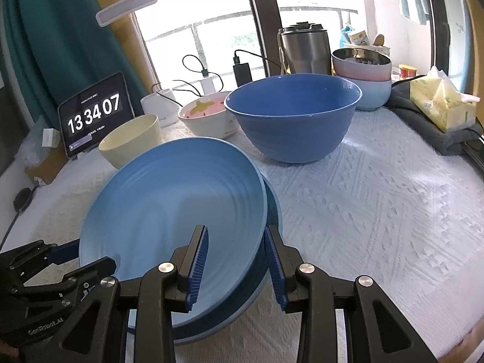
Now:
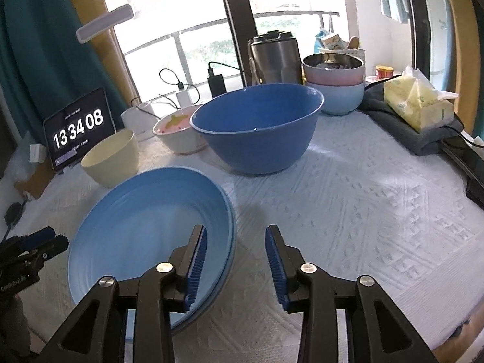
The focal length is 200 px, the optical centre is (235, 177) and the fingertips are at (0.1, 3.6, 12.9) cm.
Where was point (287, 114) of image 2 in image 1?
[323, 104]
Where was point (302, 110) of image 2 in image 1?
[337, 102]
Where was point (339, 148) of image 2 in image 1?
[370, 143]
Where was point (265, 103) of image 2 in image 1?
[299, 92]
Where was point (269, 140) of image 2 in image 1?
[304, 129]
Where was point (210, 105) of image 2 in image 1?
[243, 89]
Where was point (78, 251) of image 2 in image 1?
[89, 234]
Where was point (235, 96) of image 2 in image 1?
[269, 82]
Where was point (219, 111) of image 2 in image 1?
[254, 95]
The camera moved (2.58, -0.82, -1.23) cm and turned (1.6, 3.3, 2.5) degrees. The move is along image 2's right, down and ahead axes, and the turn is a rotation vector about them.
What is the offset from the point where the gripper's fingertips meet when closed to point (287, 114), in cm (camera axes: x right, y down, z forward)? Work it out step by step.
Same point in image 1: (323, 104)
Lens distortion: too large to triangulate
Estimated depth ≈ 28.1 cm
Right of the camera ≈ 7.8 cm
Down from the camera ≈ -9.4 cm
Offset = (right, down, depth) - fingertips = (7.8, -9.4, 28.1) - (0.1, 3.6, 12.9) = (7.7, -13.0, 15.2) cm
Is that point where the fingertips would close? no
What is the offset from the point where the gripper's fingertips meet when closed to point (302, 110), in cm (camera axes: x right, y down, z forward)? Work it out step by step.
Same point in image 1: (337, 102)
Lens distortion: too large to triangulate
Estimated depth ≈ 25.5 cm
Right of the camera ≈ 9.3 cm
Down from the camera ≈ -9.3 cm
Offset = (right, down, depth) - fingertips = (9.3, -9.3, 25.5) - (0.1, 3.6, 12.9) = (9.2, -12.9, 12.6) cm
Is that point where the fingertips would close? no
